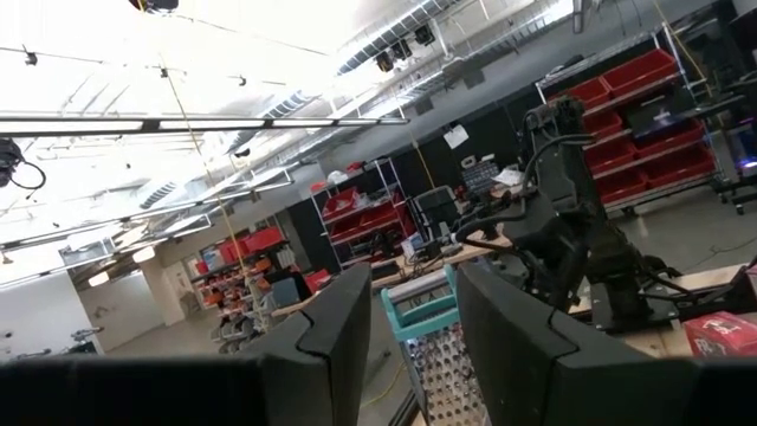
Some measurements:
Question: displacement to the red box at (722, 335), fingertip origin, gripper axes
[inches]
Answer: right 12.3 in, down 6.9 in, forward 8.1 in

